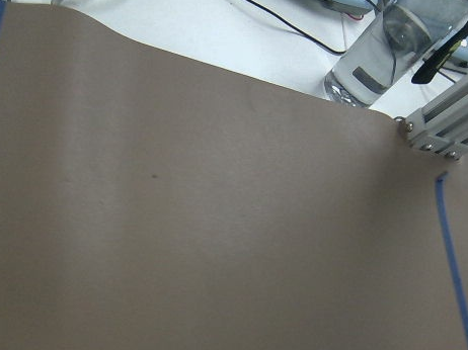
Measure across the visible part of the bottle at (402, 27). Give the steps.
Physical span ≈ 6.3 cm
Endpoints: (384, 9), (425, 52)
Span in pixels = √((425 − 384)² + (52 − 9)²) = 59 px
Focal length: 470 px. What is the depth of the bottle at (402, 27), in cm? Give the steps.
Distance = focal length × physical span ÷ span in pixels = 470 × 6.3 ÷ 59 = 50.2 cm
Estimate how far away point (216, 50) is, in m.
0.55
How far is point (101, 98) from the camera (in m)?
0.34
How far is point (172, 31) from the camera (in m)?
0.54
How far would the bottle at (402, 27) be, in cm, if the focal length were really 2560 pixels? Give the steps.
Distance = focal length × physical span ÷ span in pixels = 2560 × 6.3 ÷ 59 = 273.4 cm
